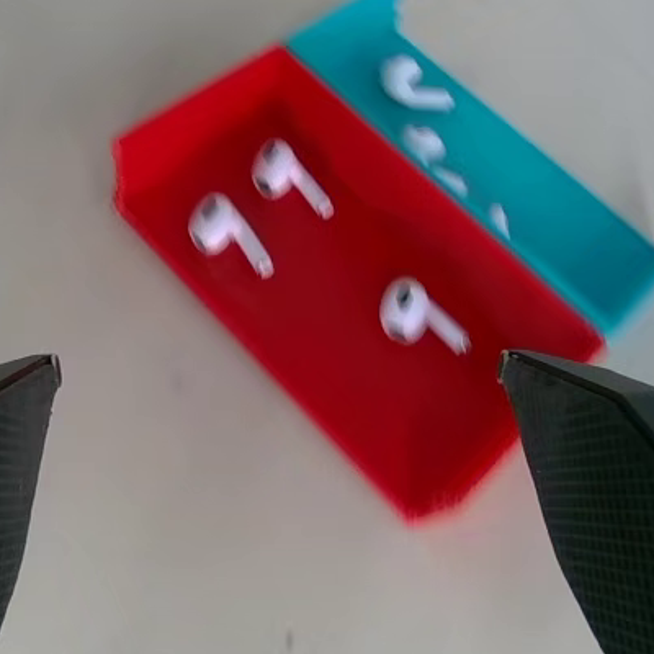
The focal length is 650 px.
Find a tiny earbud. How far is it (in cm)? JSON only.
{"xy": [411, 313], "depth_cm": 22.5}
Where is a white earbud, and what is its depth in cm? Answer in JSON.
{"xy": [215, 226], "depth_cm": 22.8}
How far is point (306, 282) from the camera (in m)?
0.237
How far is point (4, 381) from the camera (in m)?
0.084
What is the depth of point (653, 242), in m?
0.253
